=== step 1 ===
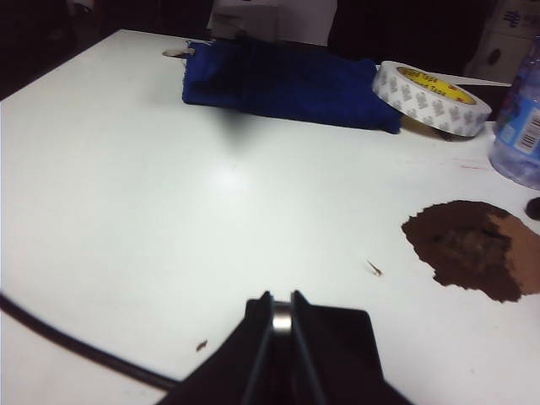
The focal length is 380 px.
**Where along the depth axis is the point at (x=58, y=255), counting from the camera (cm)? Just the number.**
17.6

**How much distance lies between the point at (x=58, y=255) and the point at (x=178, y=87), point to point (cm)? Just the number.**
22.5

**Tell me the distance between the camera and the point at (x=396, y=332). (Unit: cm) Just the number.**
17.5

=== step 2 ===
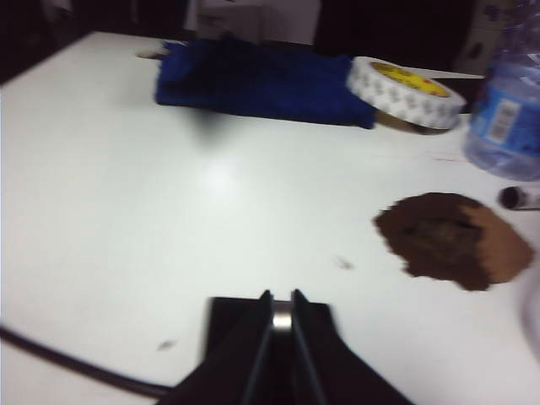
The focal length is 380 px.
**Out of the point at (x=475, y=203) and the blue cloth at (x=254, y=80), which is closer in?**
point at (x=475, y=203)

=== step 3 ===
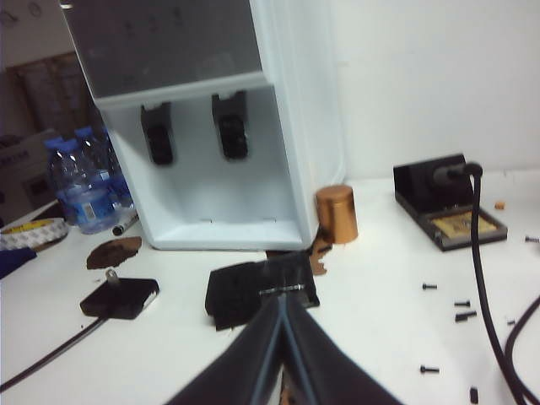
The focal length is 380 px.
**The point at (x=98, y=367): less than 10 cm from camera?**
No.

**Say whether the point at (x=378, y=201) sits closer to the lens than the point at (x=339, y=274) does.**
No.

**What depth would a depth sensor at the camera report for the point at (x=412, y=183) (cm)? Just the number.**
47.4

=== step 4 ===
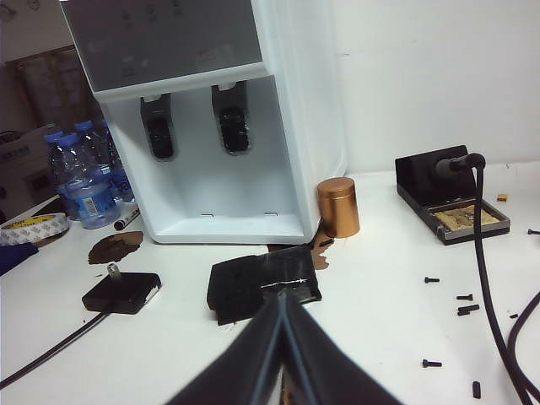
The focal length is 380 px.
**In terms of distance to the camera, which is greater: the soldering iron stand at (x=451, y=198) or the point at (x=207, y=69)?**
soldering iron stand at (x=451, y=198)

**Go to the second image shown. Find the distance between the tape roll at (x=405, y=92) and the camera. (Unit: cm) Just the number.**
33.3

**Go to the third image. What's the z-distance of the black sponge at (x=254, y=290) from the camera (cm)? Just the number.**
37.0

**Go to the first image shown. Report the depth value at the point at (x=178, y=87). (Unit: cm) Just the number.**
35.9

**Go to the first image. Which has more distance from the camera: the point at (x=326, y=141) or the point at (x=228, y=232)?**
point at (x=326, y=141)

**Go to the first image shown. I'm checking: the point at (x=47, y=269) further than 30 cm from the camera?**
No.

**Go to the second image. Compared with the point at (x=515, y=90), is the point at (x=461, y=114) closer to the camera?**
No.

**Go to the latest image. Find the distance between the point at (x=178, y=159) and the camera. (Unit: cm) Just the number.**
51.8

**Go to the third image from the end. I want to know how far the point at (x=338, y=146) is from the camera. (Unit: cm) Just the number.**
31.3

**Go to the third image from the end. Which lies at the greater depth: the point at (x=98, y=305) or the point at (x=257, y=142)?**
point at (x=257, y=142)

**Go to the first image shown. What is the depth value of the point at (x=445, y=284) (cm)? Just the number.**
20.6

